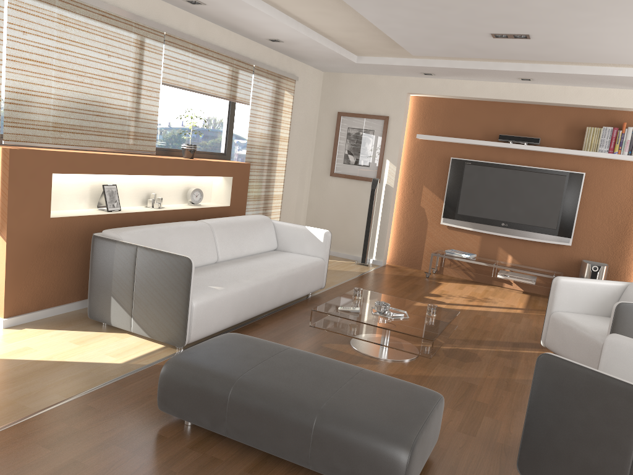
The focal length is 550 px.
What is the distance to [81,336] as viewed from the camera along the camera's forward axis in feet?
12.2

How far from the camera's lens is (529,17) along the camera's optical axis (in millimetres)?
3806

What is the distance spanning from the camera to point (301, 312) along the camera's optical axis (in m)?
4.89

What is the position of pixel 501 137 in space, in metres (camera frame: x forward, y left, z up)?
(6.76, -2.28, 1.23)

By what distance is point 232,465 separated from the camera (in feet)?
8.04

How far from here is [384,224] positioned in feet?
24.3

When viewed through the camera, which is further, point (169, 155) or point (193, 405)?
point (169, 155)

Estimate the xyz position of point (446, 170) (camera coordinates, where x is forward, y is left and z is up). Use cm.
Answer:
(724, -171, 89)

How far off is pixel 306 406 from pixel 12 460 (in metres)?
1.25

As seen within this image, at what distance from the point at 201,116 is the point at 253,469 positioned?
4143 mm

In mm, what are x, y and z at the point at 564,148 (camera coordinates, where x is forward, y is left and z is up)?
(6621, -2990, 1071)

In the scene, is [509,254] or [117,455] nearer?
[117,455]

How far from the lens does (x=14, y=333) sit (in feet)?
11.9

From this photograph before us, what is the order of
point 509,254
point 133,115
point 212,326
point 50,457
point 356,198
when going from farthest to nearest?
point 356,198 > point 509,254 > point 133,115 > point 212,326 > point 50,457

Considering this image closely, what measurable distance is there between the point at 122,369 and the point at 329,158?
4.96 metres

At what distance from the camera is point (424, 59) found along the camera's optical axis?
6198 mm

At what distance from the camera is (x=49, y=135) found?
385cm

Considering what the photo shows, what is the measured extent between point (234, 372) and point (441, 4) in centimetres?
281

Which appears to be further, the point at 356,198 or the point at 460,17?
the point at 356,198

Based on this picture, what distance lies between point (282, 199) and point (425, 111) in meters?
2.23

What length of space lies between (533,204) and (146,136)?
4627 mm

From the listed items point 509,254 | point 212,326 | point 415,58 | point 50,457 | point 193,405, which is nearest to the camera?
point 50,457

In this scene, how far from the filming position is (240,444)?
263 cm
